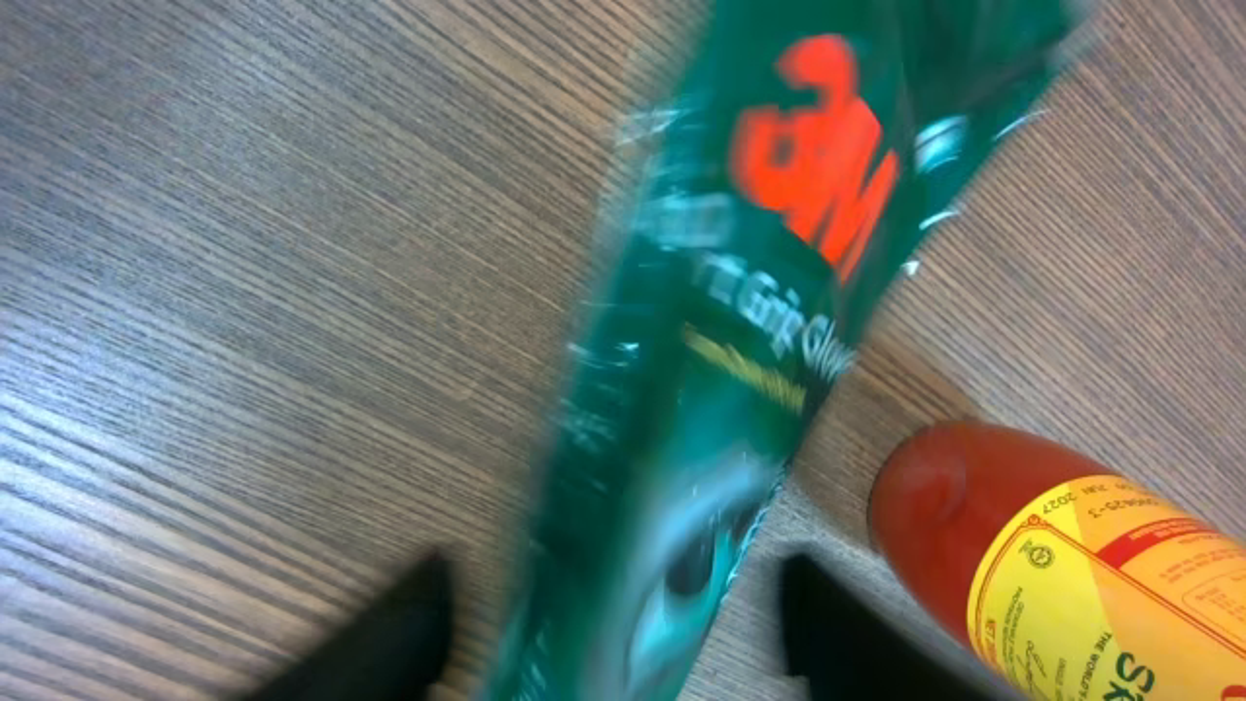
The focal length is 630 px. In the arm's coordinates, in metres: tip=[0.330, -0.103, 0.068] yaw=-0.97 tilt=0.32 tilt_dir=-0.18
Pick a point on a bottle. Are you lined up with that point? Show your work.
Bottle: pixel (1079, 581)
Where the gripper would land: (552, 404)
Offset right in the picture ≈ 0.105 m
Offset up in the picture ≈ -0.025 m
Picture right, in the arm's axes = (cos(yaw), sin(yaw)) = (cos(-0.97), sin(-0.97)) = (0.565, -0.825)
Picture up, in the arm's axes = (-sin(yaw), cos(yaw)) = (0.825, 0.565)
Move = offset right × picture right + offset up × picture up = 0.105 × (0.565, -0.825) + (-0.025) × (0.825, 0.565) = (0.039, -0.101) m
Target = tip + move = (0.330, -0.103) + (0.039, -0.101) = (0.369, -0.204) m
Distance to move = √(0.039² + (-0.101)²) = 0.108 m
Lined up (within 0.02 m)? 0.108 ≥ 0.02, so no
